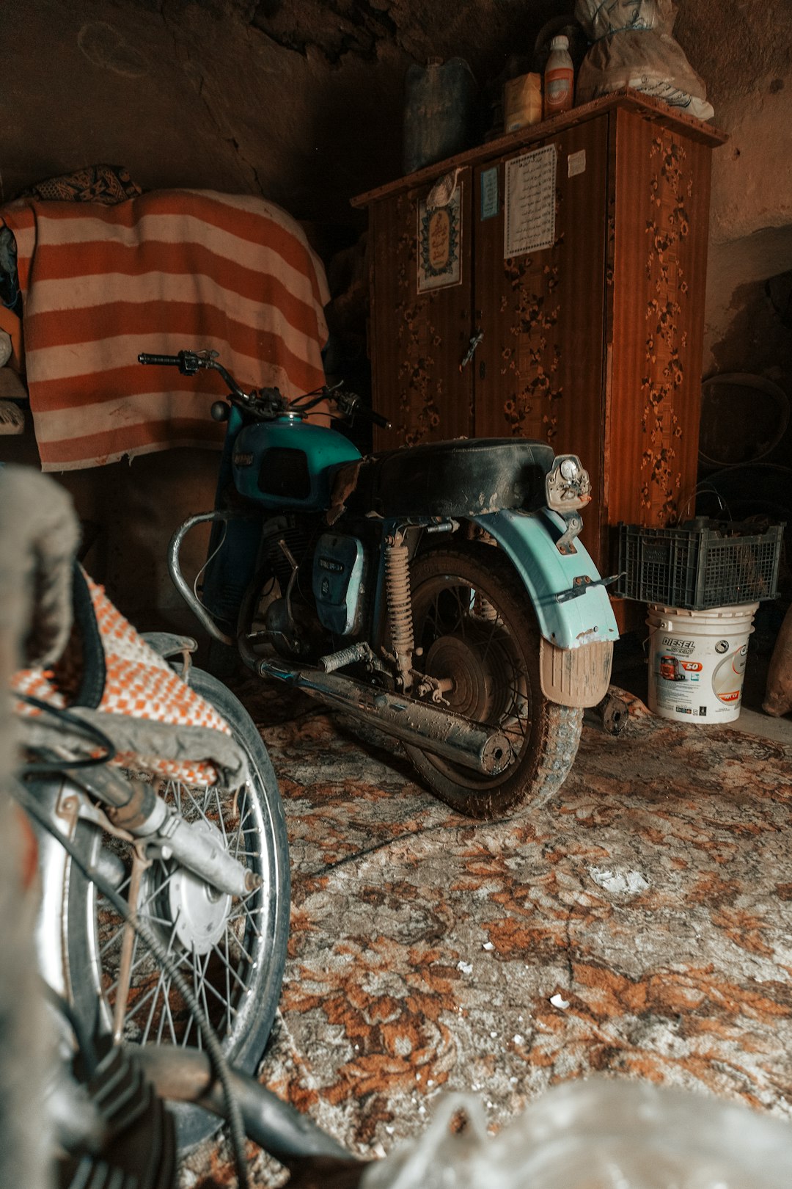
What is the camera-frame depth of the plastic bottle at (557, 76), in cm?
294.5
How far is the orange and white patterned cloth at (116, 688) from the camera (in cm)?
90.1
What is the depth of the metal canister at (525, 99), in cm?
302.3
